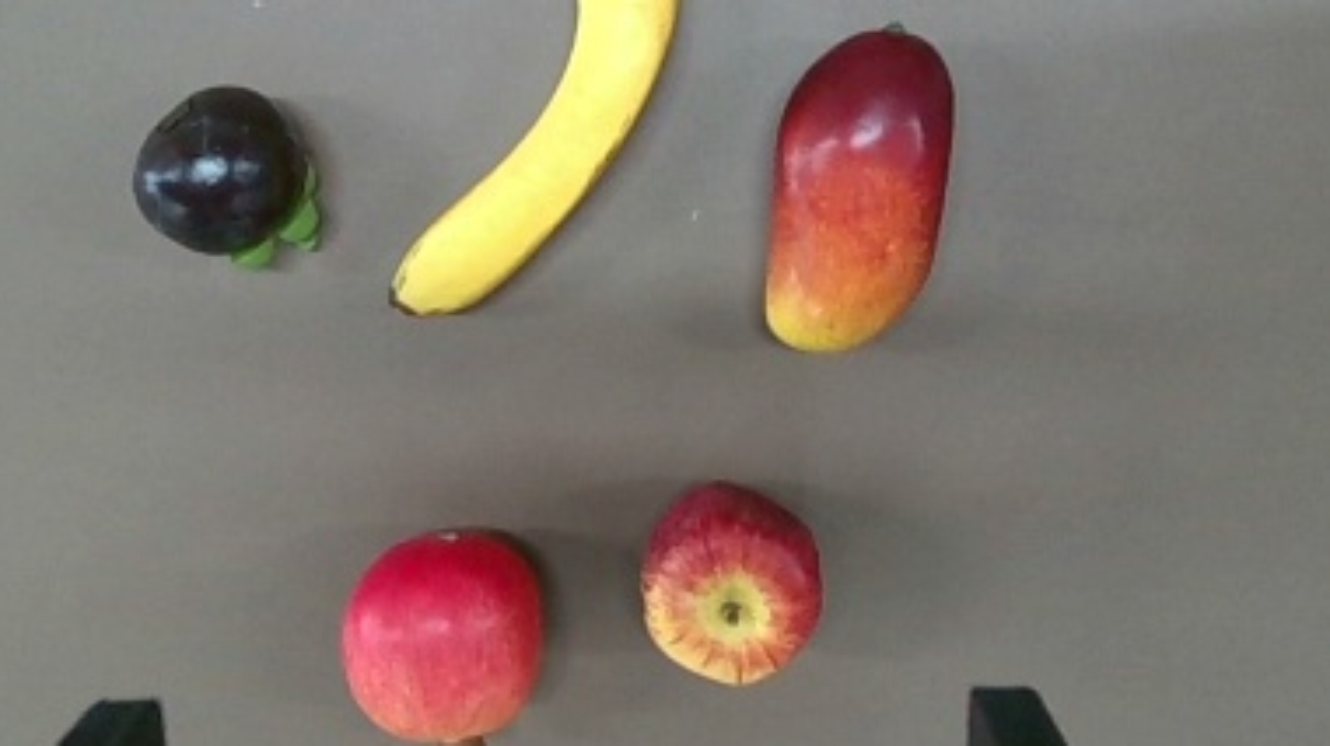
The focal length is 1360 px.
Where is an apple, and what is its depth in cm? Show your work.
Location: (733, 583)
Opposite edges: (731, 485), (731, 684)
Size in the image = 684 - 485 = 199 px
Real size: about 7.2 cm
Depth = focal length * real size / size in the image = 1360 * 7.2 / 199 = 49.2 cm
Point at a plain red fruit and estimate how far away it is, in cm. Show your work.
Location: (446, 635)
Opposite edges: (341, 639), (544, 639)
Size in the image = 544 - 341 = 203 px
Real size: about 7.6 cm
Depth = focal length * real size / size in the image = 1360 * 7.6 / 203 = 50.9 cm
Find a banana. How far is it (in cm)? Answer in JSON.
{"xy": [614, 68], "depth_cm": 49.3}
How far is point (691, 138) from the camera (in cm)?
53.1
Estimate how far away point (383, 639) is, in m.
0.500
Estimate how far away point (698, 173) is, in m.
0.533
